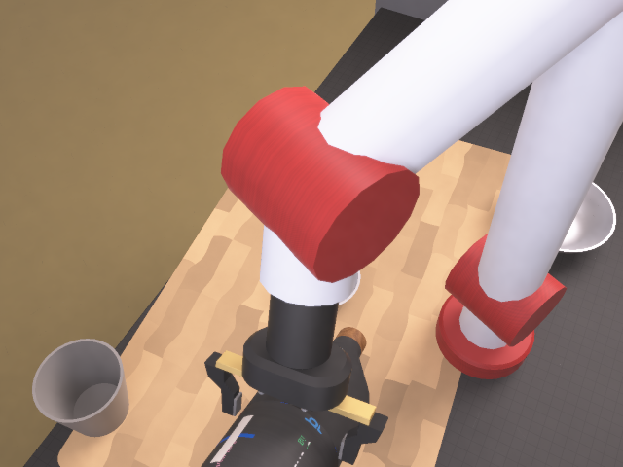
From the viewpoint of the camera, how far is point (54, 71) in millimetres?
2365

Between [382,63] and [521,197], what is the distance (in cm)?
20.1

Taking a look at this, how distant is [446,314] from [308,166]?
444 mm

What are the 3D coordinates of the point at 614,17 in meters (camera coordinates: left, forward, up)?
(-0.164, 0.338, 0.116)

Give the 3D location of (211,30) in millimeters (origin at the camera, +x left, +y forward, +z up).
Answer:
(400, 2510, 814)

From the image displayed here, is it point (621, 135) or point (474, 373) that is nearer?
point (474, 373)

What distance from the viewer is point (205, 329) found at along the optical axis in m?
0.767

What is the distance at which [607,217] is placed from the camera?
833 millimetres

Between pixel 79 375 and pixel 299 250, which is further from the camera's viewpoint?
pixel 79 375

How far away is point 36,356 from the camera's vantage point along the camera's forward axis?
5.492 feet

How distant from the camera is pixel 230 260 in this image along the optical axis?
827 mm

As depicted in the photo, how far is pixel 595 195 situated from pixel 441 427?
15.62 inches

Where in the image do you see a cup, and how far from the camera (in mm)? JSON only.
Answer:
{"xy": [83, 387], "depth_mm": 712}

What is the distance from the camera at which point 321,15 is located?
2.569 meters

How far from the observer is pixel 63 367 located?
0.676 metres

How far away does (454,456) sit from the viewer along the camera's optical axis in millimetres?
677

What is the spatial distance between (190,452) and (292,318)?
34.7 centimetres

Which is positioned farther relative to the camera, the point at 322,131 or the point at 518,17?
the point at 322,131
